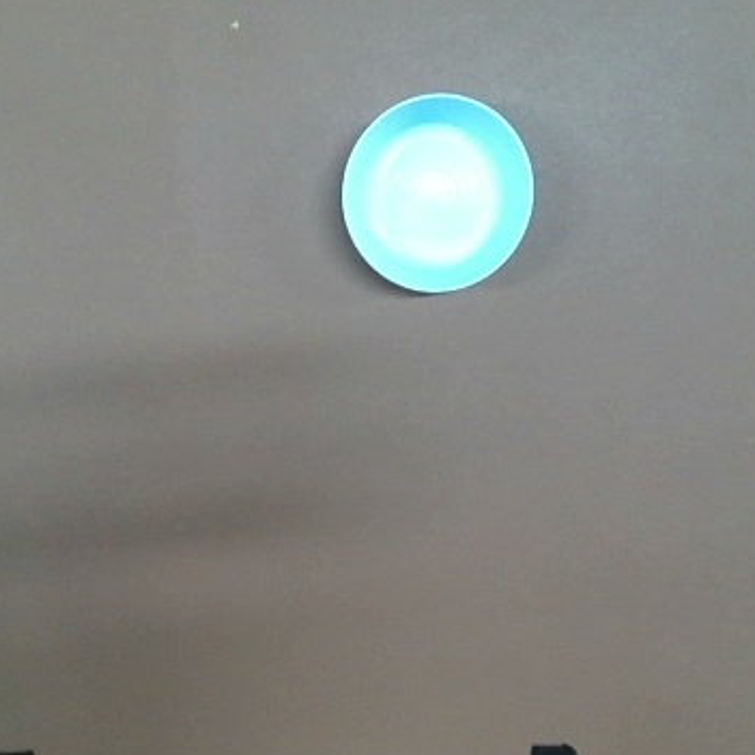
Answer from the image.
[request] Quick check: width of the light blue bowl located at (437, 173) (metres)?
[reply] 0.122 metres
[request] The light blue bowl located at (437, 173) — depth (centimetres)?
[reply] 55.1 centimetres
